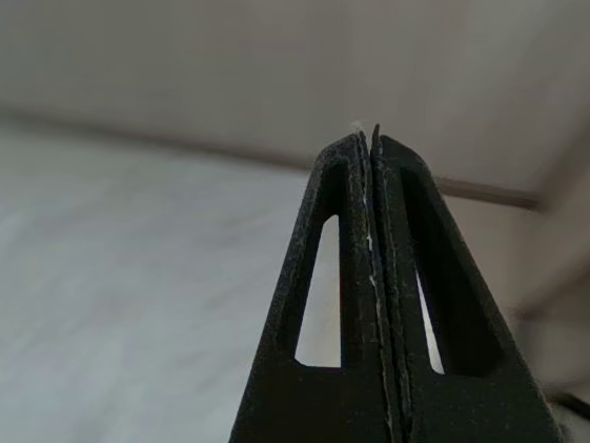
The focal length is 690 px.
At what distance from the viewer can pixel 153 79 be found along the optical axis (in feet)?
3.098

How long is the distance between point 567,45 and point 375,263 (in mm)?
708

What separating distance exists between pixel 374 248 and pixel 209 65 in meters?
0.823

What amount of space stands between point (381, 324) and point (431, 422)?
0.049 feet

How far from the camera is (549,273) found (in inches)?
37.79

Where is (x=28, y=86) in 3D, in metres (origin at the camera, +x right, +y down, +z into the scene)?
(-0.396, -0.202, 1.033)

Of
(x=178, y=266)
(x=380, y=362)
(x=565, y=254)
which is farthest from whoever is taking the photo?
(x=178, y=266)

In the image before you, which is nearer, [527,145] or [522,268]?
[527,145]

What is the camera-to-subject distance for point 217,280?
1090 millimetres

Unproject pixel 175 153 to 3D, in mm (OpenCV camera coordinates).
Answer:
(-198, -115, 1156)

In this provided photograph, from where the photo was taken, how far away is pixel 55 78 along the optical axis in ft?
3.262

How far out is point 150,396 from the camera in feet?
3.404

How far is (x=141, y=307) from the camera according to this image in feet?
3.543

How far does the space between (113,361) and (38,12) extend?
516mm

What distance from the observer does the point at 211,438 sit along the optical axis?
3.340 feet

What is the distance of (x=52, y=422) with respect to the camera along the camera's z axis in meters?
1.028

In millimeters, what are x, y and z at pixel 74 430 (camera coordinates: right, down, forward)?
(-317, 301, 1022)

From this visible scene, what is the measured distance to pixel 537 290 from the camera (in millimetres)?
1008

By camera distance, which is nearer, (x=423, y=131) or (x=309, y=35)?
(x=309, y=35)

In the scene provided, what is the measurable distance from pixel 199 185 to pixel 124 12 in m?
0.386

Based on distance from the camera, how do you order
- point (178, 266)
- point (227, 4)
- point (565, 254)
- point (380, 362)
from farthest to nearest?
point (178, 266) > point (565, 254) > point (227, 4) > point (380, 362)

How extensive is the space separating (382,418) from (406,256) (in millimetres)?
28

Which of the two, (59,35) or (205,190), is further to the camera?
(205,190)
